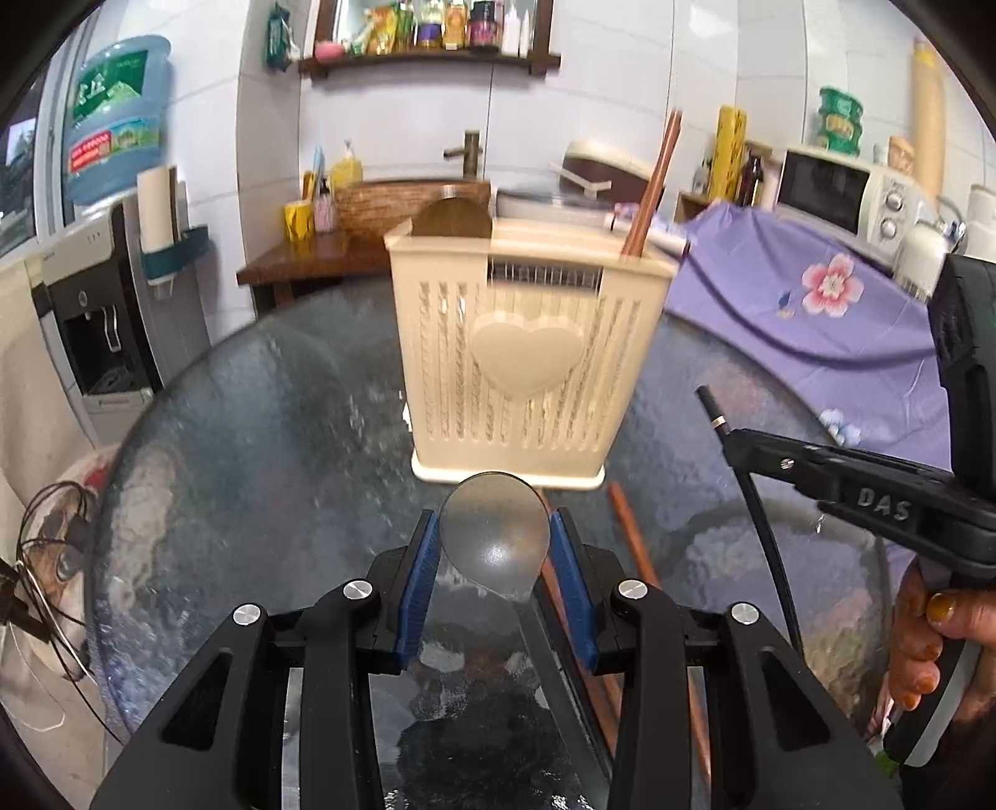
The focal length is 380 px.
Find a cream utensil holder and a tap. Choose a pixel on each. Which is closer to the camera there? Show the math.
Cream utensil holder: pixel (520, 348), depth: about 18.8 cm
Tap: pixel (467, 156), depth: about 89.2 cm
Comparison: 18.8 < 89.2
Closer to the camera: cream utensil holder
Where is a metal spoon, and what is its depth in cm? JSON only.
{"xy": [494, 542], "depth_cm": 11.6}
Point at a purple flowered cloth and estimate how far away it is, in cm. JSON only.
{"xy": [809, 299], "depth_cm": 59.4}
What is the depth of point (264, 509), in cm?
21.7
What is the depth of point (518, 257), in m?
0.158
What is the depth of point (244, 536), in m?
0.198
